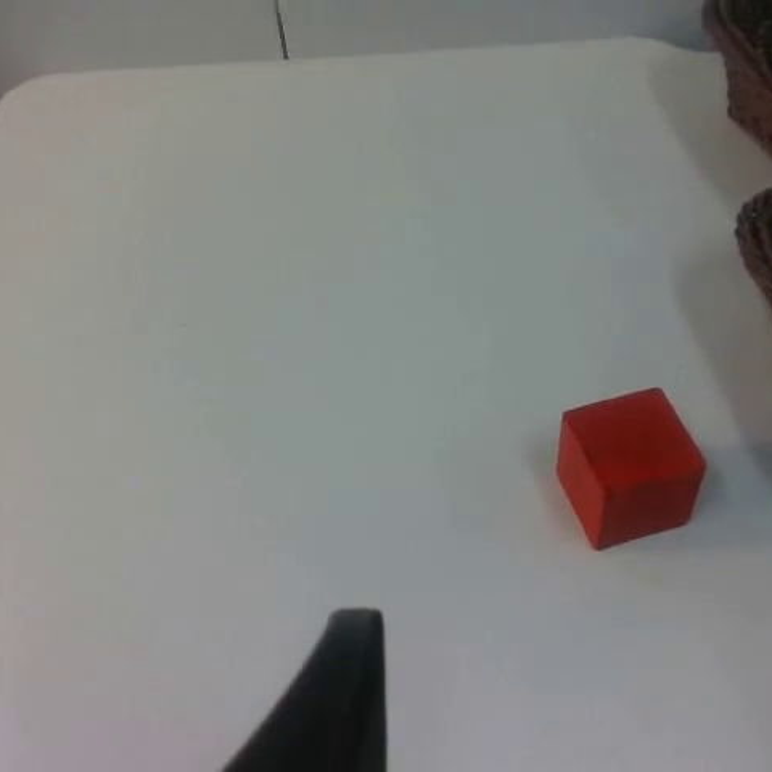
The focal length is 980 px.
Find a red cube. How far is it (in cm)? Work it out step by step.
Pixel: (631, 467)
Edges: (610, 399), (650, 535)
Size in the image = √((650 - 610)² + (535 - 399)²) = 142 px
Physical size ≈ 6.6 cm
Depth = focal length · physical size / size in the image = 980 · 6.6 / 142 = 45.5 cm
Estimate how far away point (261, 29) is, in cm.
72.9
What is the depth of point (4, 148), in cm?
70.1
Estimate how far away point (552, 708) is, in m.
0.418
